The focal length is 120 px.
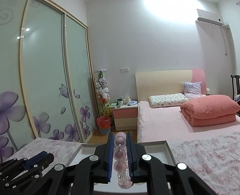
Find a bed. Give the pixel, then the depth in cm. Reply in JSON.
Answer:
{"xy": [195, 129], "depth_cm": 96.1}

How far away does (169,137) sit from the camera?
94.4 cm

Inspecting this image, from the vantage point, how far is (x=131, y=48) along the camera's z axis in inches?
84.48

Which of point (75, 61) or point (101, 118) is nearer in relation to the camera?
point (75, 61)

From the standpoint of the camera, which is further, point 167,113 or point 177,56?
point 177,56

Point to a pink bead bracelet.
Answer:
(120, 154)

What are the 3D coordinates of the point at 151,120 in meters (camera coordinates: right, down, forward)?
(0.393, 0.275, 1.360)

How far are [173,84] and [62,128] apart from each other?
2030mm

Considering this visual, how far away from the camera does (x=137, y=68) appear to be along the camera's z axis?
7.212ft

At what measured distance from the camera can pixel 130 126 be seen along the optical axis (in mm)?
2053

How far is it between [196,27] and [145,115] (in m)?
2.270

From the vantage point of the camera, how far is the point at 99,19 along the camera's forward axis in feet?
6.942

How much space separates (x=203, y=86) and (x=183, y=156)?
223.2 cm

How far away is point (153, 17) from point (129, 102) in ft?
6.180

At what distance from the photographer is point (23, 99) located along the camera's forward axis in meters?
0.744

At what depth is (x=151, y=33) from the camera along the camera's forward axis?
2015mm

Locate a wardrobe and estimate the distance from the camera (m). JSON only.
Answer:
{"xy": [42, 69], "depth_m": 1.052}

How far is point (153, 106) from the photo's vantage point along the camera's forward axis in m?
1.769

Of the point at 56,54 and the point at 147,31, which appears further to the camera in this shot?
the point at 147,31

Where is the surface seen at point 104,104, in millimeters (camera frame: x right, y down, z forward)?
(-299, 124, 2244)
